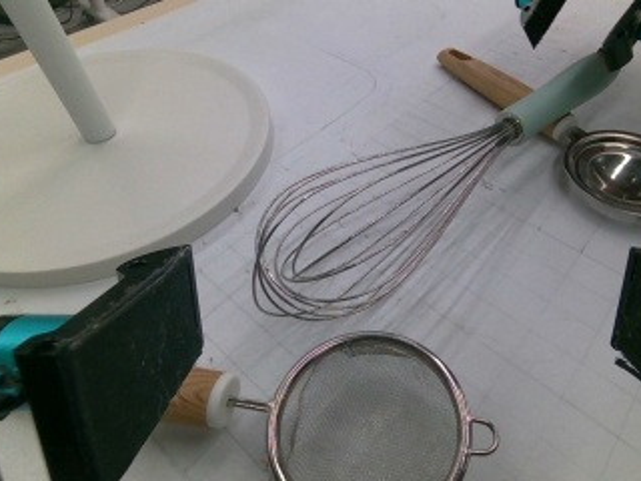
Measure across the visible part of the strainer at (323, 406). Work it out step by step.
Actual size ≈ 8.7 cm
Edges: (223, 406), (465, 406)
Size in pixels = 465 − 223 = 242 px
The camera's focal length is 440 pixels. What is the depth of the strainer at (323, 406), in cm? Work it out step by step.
Depth = focal length × actual size ÷ size in pixels = 440 × 8.7 ÷ 242 = 15.8 cm
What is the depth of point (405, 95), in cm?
31.7
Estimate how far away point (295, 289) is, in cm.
21.1
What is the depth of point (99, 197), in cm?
23.5
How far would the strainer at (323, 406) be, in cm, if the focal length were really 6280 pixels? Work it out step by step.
Depth = focal length × actual size ÷ size in pixels = 6280 × 8.7 ÷ 242 = 225.8 cm
